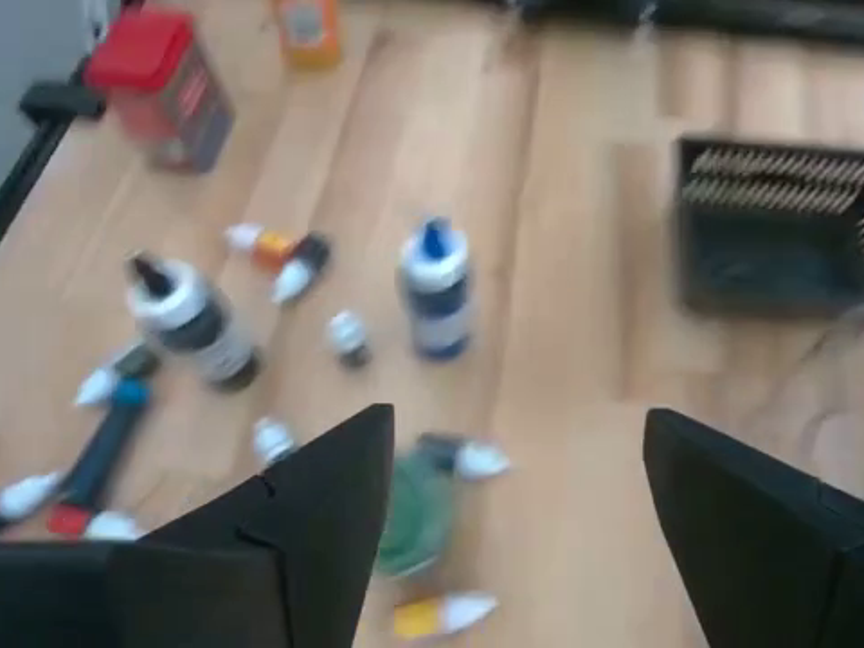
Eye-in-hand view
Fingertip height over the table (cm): 21.9
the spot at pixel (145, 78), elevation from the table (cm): 7.8
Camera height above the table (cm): 32.5
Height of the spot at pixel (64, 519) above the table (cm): 1.9
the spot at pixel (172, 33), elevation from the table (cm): 8.0
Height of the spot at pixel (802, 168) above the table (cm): 3.9
